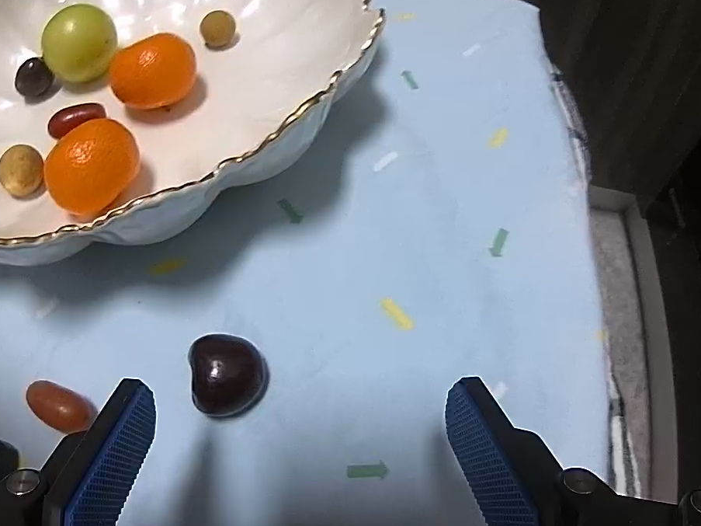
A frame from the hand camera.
> What's the minimum gripper opening that fits around the dark cherry at x=230, y=371?
Roughly 2.7 centimetres
> please estimate depth for the dark cherry at x=230, y=371
Roughly 16.1 centimetres
> Please determine how far apart the dark cherry at x=230, y=371 and the dimpled orange at x=91, y=165 are.
Roughly 10.4 centimetres
> What's the camera depth reading for the dimpled orange at x=91, y=165?
Roughly 18.7 centimetres
> The dark fruit at x=74, y=112 — depth?
Roughly 23.0 centimetres
